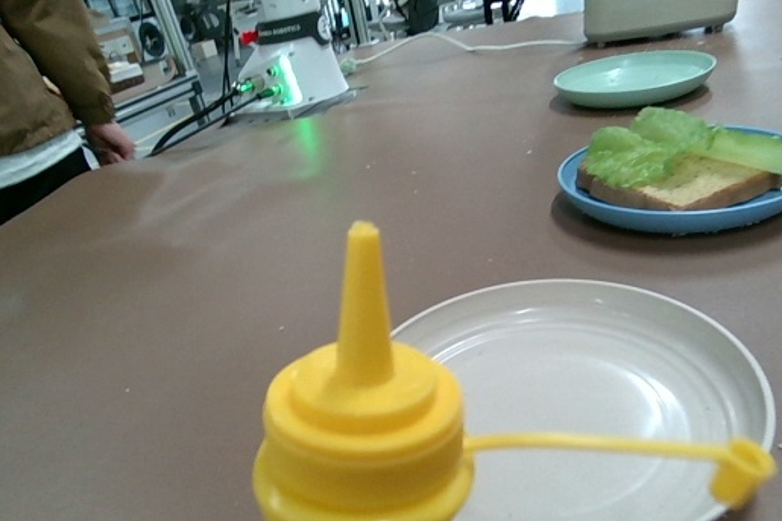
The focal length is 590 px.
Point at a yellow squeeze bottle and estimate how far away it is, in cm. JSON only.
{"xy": [363, 468], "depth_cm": 9.8}
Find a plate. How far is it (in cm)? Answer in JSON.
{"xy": [599, 357], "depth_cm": 32.2}
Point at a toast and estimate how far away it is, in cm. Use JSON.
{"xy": [703, 183], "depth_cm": 45.1}
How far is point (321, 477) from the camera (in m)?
0.100
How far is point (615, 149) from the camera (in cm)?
50.6
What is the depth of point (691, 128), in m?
0.498
